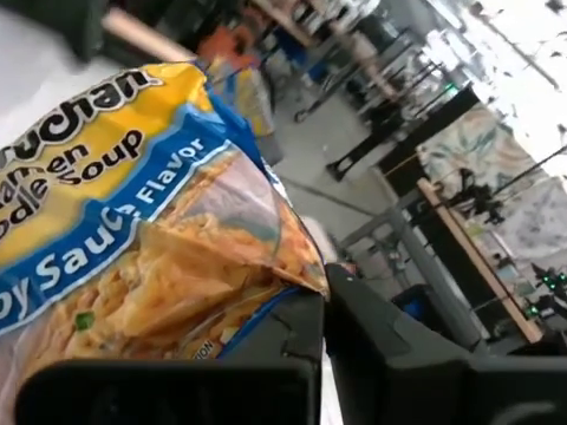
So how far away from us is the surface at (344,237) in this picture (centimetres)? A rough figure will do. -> 320 cm.
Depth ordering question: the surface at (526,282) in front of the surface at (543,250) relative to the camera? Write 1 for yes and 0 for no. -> 1
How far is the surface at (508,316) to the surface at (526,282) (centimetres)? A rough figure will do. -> 49 cm.
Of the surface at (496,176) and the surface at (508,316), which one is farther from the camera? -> The surface at (496,176).
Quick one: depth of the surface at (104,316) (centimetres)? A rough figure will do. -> 10 cm.
